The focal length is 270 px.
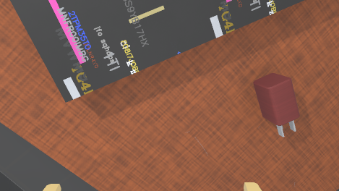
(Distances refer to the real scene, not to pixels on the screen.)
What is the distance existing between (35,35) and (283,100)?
0.205 meters

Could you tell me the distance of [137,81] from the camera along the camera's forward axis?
23.3 cm

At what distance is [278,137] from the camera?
280 millimetres

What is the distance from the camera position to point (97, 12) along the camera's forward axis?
192 millimetres

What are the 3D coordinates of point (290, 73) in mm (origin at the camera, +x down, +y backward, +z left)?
(-21, -264, -118)

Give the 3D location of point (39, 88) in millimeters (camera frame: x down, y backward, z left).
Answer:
(-6, -217, 107)

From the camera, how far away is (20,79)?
21.2 centimetres

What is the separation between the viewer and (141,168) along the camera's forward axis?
0.255 meters

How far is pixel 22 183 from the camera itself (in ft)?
0.777

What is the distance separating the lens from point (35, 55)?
21.0cm

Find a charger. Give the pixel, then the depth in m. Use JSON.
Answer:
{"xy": [277, 100], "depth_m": 0.233}

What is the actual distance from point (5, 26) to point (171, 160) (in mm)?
182

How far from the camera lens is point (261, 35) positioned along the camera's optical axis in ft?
0.812
